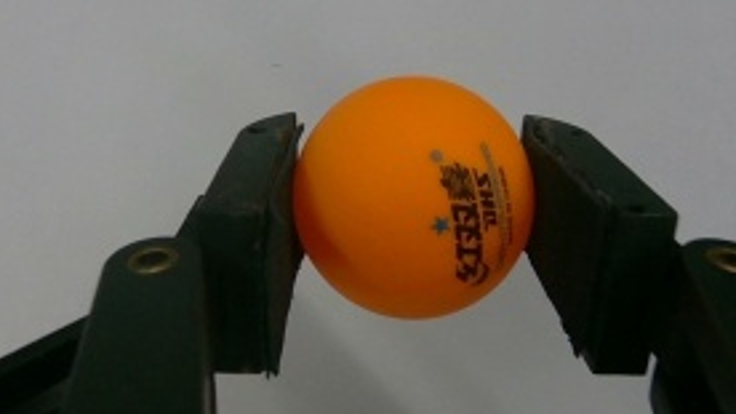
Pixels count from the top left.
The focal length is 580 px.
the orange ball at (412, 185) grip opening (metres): 0.035
